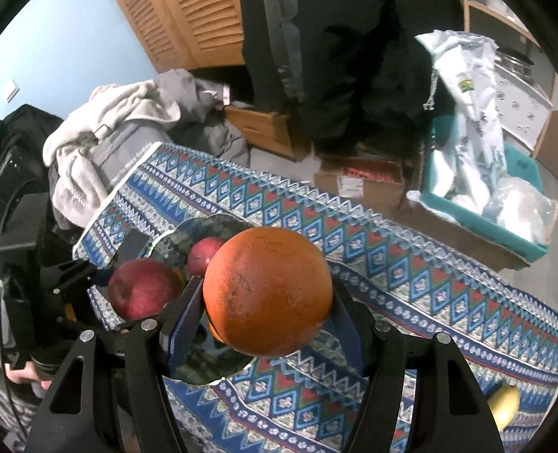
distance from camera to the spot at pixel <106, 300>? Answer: The spot at pixel <106, 300> sits about 32.0 cm away.
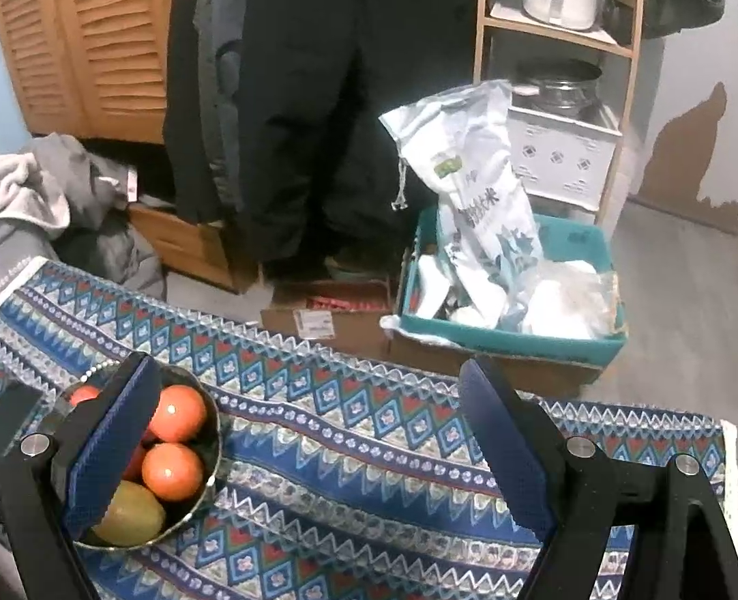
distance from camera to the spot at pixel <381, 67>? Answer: The spot at pixel <381, 67> sits about 53.2 cm away.
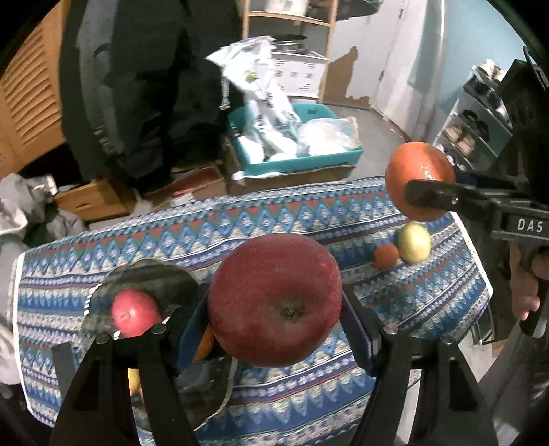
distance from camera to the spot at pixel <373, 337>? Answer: The spot at pixel <373, 337> sits about 6.8 cm away.
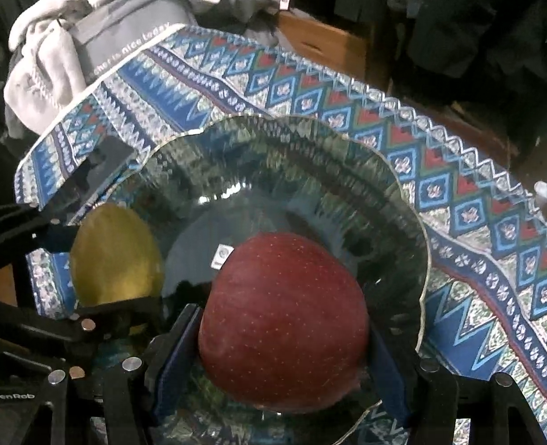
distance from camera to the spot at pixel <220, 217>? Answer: The spot at pixel <220, 217> sits about 22.6 cm away.
